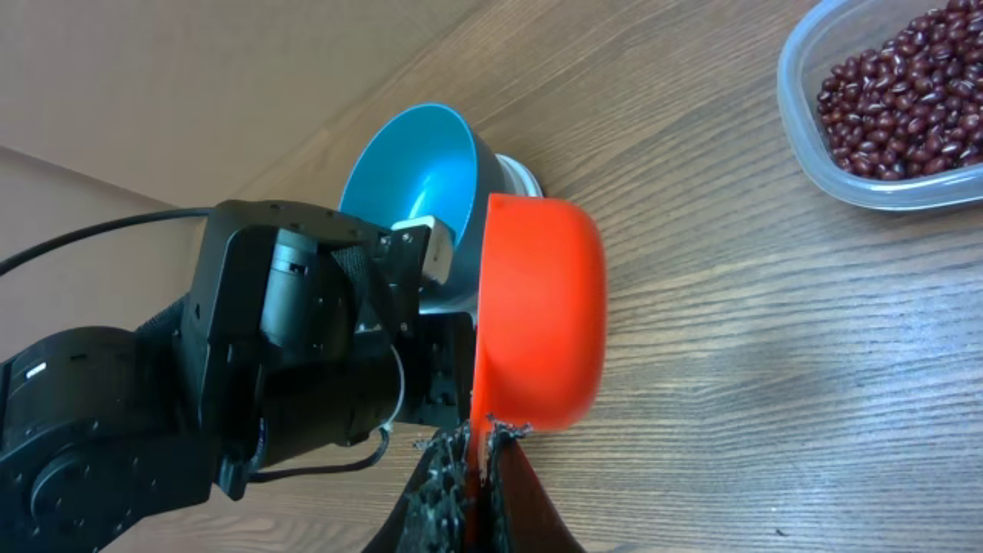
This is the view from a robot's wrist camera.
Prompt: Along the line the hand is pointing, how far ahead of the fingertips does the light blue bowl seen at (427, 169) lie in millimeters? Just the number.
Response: 382

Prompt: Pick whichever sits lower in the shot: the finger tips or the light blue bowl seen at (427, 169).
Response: the finger tips

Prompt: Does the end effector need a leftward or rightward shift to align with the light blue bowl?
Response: left

